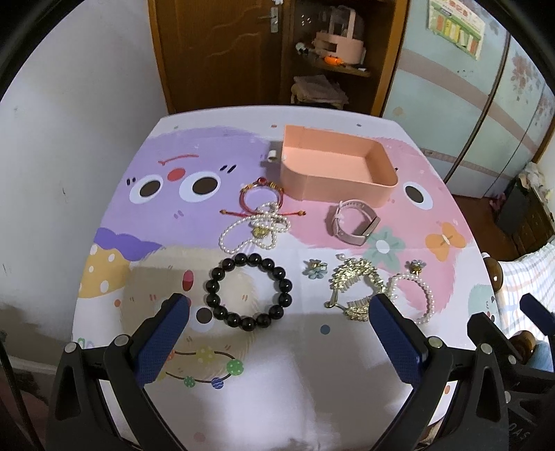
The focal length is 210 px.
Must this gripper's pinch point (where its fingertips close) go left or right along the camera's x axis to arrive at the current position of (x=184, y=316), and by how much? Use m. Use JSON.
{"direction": "left", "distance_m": 0.047}

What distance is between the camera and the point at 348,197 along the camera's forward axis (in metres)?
0.286

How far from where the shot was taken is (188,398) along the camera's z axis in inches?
6.13

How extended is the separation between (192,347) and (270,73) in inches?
61.81

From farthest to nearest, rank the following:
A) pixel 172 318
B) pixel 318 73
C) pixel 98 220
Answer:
pixel 318 73 > pixel 98 220 > pixel 172 318

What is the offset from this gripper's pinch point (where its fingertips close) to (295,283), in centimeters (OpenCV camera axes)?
(2.2, 1.8, 10.1)

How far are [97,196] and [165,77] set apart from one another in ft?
3.287

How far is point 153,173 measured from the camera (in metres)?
0.326

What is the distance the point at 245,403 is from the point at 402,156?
0.509m

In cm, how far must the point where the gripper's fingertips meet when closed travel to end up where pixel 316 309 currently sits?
10.5

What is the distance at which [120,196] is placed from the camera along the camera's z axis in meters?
0.296

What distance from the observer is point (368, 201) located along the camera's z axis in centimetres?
28.7

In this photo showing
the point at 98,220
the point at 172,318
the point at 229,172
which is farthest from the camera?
the point at 98,220

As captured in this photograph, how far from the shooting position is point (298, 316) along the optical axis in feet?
0.692

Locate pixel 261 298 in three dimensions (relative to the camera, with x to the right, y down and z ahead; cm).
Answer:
(-1.5, 6.7, 22.1)

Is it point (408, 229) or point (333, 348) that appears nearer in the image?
point (333, 348)

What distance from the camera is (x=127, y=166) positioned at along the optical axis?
3.068 feet

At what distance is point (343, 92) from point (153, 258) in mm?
1303

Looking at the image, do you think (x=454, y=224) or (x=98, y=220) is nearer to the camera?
(x=454, y=224)

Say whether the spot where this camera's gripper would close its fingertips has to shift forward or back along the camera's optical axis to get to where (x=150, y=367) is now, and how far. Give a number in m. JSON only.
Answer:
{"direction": "back", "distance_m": 0.069}

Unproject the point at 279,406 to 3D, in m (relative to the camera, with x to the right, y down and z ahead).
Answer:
(0.003, 0.166, 0.159)

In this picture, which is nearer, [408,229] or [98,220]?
[408,229]

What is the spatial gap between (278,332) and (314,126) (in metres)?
0.408

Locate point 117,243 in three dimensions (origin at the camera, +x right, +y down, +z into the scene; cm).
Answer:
(-22.9, 1.1, 24.8)

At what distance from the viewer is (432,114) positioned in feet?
2.509

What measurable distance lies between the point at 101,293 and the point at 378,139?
597 millimetres

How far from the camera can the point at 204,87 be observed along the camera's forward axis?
1196 mm
